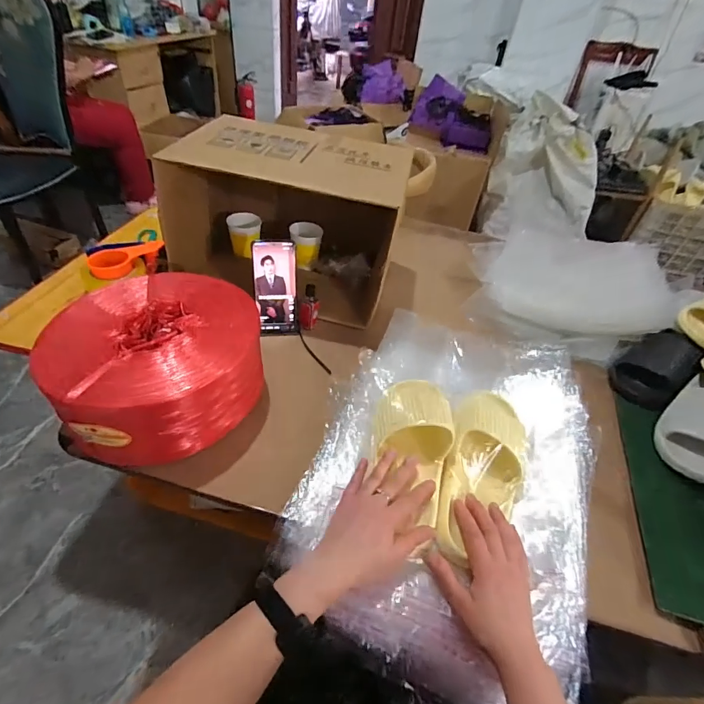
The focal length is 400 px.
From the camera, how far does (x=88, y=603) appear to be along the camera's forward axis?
37.37 inches

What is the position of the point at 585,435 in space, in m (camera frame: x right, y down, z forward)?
(0.346, 0.127, 0.601)

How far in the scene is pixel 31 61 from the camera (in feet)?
5.634

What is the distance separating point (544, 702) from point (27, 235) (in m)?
2.250

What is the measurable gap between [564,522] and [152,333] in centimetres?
59.5

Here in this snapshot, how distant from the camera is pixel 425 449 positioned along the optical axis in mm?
524

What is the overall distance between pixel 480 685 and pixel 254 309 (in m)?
0.541

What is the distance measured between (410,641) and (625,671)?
388 millimetres

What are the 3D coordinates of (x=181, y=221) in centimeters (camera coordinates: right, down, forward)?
(-31.4, -23.6, 74.5)

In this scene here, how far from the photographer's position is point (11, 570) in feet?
3.235

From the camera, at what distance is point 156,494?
110.4cm

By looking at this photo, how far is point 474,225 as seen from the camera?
108.02 inches

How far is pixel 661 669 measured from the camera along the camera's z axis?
1.782ft

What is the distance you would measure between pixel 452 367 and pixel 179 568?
93.1cm

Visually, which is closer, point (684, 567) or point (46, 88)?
point (684, 567)

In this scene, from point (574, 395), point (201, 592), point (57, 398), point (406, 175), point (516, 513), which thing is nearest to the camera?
point (57, 398)

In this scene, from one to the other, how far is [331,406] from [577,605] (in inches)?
15.58

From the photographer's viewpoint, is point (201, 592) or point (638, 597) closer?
point (638, 597)

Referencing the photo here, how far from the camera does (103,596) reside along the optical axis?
96.2cm

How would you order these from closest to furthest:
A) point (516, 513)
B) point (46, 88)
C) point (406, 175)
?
point (516, 513) < point (406, 175) < point (46, 88)

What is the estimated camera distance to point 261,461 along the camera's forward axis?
561 mm

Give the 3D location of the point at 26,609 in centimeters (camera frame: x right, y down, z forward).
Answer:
(-81.3, 64.2, 92.3)

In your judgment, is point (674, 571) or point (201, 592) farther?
point (201, 592)
